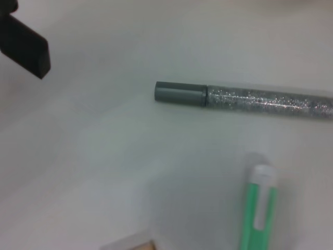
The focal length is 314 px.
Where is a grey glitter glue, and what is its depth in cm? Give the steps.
Location: (245, 98)
Edges: (243, 111), (245, 88)
Size in the image = √((245 - 243)² + (111 - 88)²) = 23 px
Real size ≈ 1.4 cm
Depth = focal length × real size / size in the image = 314 × 1.4 / 23 = 19.1 cm
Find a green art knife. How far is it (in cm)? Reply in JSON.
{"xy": [259, 209], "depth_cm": 18.7}
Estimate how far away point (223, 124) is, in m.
0.201
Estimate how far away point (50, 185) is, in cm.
19.8
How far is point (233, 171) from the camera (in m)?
0.195
